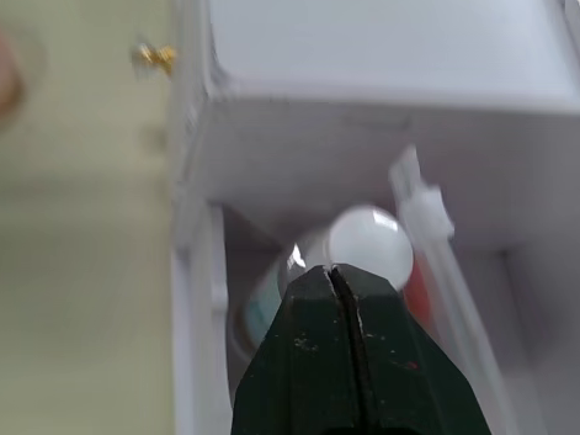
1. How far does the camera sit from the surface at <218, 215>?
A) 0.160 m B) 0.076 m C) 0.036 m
A
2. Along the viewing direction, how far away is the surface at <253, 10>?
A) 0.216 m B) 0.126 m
B
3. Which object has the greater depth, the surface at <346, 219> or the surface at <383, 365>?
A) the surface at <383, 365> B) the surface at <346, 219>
B
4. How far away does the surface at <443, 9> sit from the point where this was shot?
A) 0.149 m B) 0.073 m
A
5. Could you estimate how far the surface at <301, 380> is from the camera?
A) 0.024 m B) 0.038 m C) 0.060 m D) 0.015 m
C
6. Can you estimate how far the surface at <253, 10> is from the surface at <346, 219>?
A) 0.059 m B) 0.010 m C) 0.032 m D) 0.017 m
A
